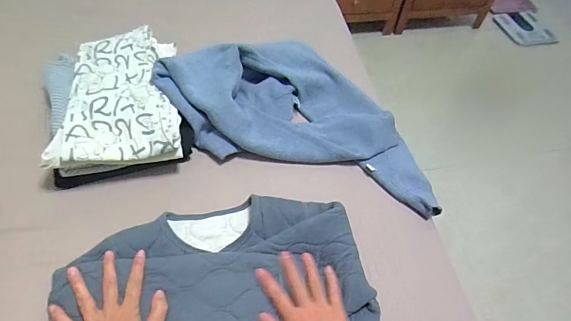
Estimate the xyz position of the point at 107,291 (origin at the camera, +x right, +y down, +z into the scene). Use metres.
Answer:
(-0.230, 0.169, 0.495)

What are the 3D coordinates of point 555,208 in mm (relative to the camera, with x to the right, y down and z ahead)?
(882, 156, 1249)

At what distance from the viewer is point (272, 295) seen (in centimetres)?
51.1

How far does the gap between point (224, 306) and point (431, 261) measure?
0.350 meters

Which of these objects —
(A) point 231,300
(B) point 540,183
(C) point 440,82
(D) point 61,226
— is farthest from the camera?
(C) point 440,82

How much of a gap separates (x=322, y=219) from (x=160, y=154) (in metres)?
0.268

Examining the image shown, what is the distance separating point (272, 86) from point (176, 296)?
0.403 m

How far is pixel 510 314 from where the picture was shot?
3.735 ft

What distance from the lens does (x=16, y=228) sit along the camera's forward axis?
55.2 cm

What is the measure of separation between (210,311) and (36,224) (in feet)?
0.966

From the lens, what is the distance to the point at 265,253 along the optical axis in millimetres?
548

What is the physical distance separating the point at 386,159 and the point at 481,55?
4.581 feet

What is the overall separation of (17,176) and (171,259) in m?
0.315

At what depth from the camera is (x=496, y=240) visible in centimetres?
131.1

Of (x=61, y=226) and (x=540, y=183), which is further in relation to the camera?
(x=540, y=183)

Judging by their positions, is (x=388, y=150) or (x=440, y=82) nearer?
(x=388, y=150)

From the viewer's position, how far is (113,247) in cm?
54.1

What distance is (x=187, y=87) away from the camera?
0.646 meters

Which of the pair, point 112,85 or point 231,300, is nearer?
point 231,300

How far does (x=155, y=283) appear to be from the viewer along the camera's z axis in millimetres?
509

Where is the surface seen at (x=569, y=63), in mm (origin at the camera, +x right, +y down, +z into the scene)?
(1074, -368, 1440)

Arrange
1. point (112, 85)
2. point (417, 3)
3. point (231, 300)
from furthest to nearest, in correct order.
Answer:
point (417, 3) > point (112, 85) > point (231, 300)

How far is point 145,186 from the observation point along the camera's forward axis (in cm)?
62.8
